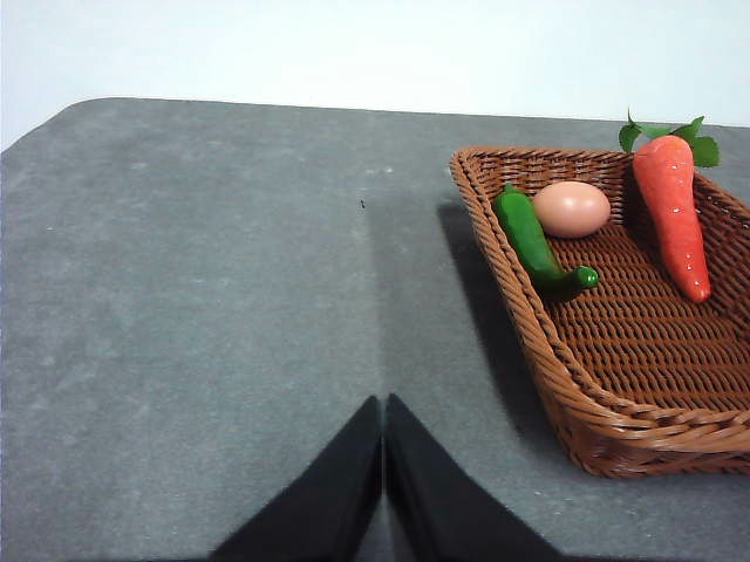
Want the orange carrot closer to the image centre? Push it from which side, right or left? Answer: right
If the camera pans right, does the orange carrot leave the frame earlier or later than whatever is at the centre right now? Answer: later
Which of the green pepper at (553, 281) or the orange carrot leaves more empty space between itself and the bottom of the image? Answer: the orange carrot
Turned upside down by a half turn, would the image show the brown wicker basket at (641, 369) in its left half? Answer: yes
